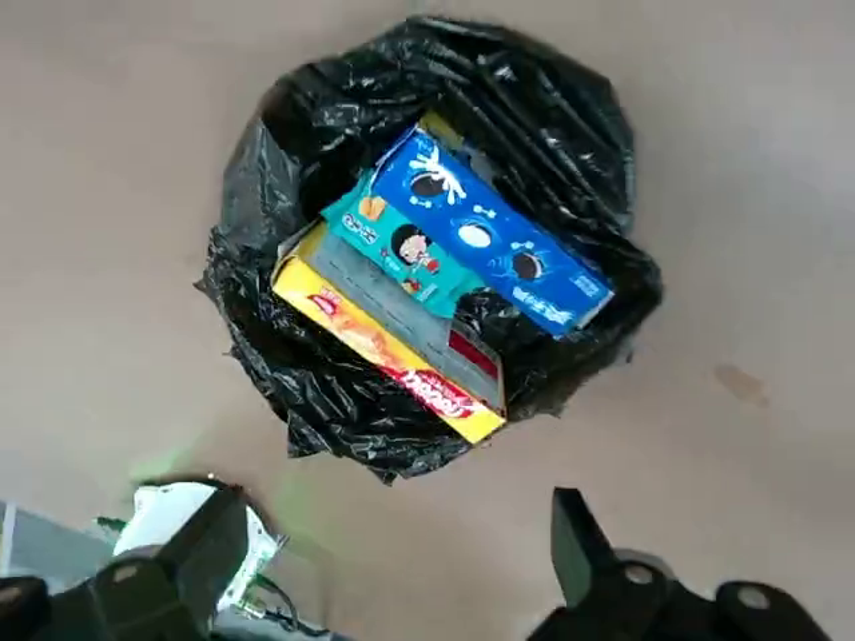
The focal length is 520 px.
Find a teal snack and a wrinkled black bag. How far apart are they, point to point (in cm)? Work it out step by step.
Teal snack: at (361, 217), depth ≈ 37.6 cm
Wrinkled black bag: at (539, 112), depth ≈ 32.6 cm
Difference in the image plane ≈ 13.1 cm
Depth difference = 37.6 - 32.6 = 5.0 cm
Distance = √(difference in the image plane² + depth difference²) = √(13.1² + 5.0²) = 14.0 cm
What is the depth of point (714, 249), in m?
0.396
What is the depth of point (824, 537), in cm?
56.3
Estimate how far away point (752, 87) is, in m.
0.332
